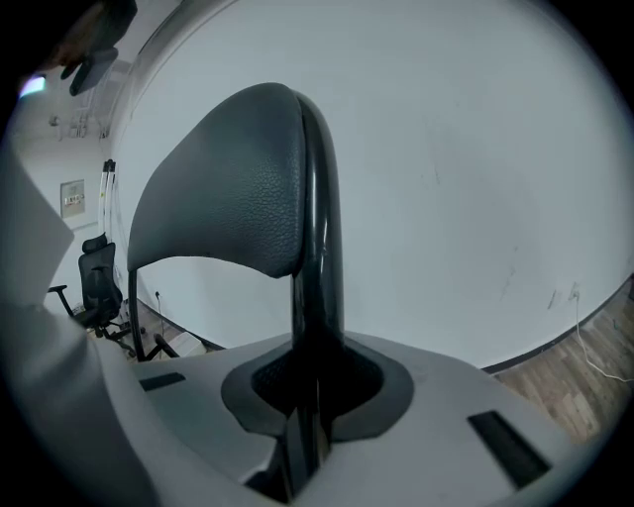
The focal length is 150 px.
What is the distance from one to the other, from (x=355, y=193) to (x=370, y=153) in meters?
0.09

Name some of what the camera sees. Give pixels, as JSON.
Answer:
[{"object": "white wall", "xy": [475, 150]}]

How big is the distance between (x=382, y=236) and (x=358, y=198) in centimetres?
8.8

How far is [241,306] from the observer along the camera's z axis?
0.47 metres

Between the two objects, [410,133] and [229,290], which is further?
[229,290]

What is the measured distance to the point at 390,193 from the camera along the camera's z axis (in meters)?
0.26

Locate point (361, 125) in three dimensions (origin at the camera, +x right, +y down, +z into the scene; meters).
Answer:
(0.087, -0.266, 0.247)

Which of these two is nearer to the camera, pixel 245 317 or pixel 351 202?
pixel 351 202

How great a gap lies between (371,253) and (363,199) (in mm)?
107

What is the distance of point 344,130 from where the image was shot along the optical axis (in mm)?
259

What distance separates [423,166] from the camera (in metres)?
0.23

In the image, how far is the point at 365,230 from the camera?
0.28m

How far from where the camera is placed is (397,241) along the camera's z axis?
268 millimetres

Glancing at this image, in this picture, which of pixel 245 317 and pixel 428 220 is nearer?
pixel 428 220

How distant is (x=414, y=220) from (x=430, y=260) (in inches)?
3.38

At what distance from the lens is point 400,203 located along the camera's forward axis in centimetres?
25.6

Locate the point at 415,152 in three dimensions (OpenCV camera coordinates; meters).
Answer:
(0.185, -0.196, 0.225)

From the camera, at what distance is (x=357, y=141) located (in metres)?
0.26
